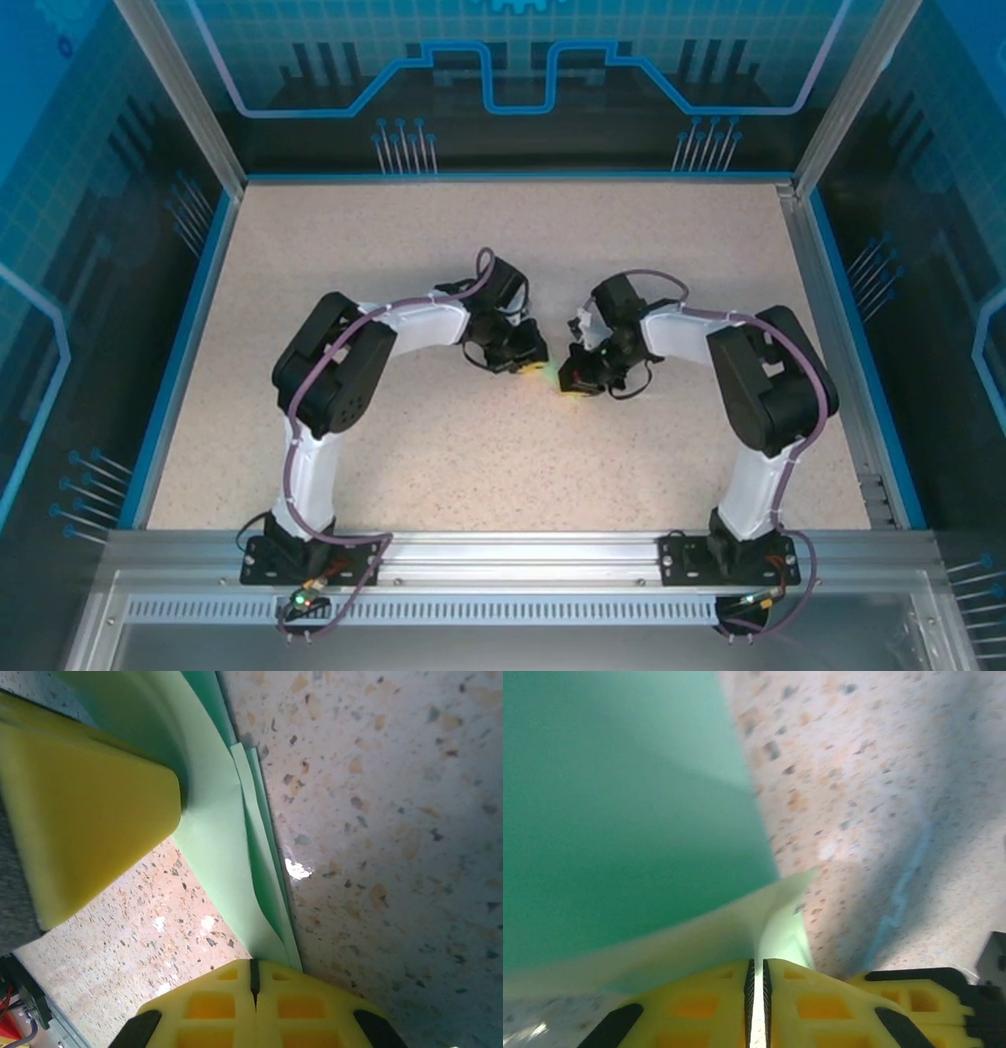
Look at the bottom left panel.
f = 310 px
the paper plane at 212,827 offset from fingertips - left: 1.2cm, then up: 4.5cm, then forward: 0.9cm
